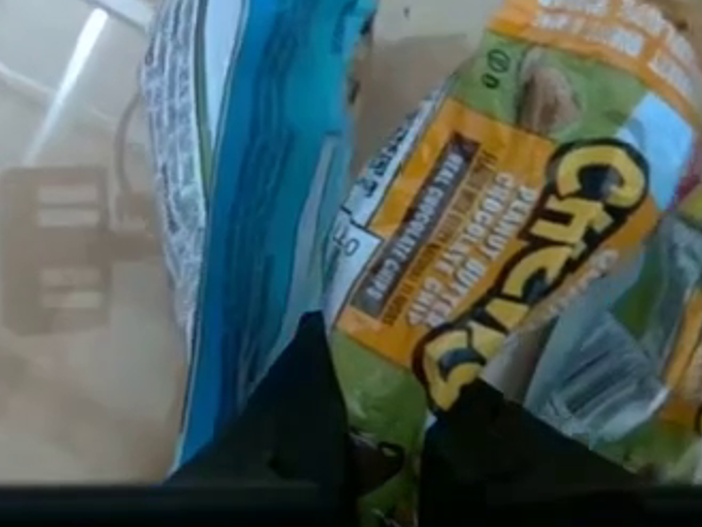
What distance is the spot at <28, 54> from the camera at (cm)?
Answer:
Depth: 11.4 cm.
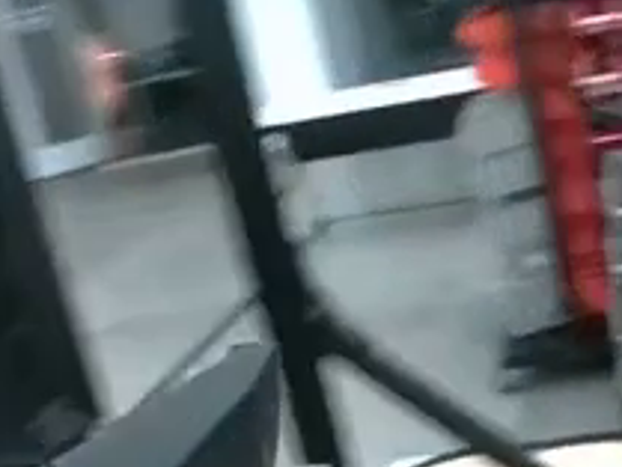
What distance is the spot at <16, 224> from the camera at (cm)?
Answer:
Depth: 320.6 cm.
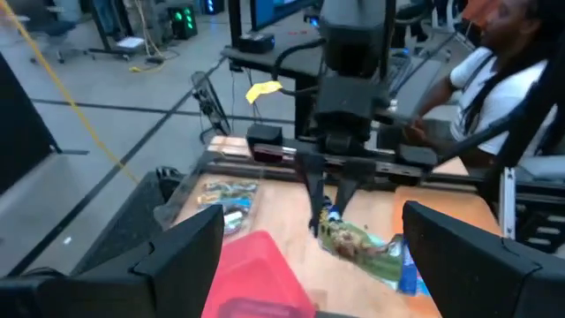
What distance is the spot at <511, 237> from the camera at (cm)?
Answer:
Depth: 60.1 cm.
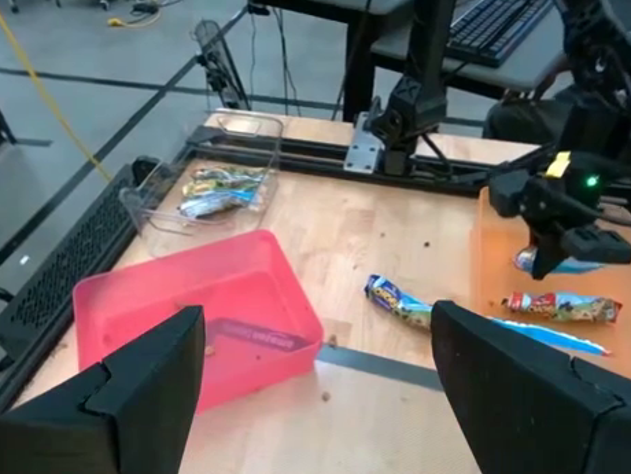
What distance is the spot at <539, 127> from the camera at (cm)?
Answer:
Depth: 139.8 cm.
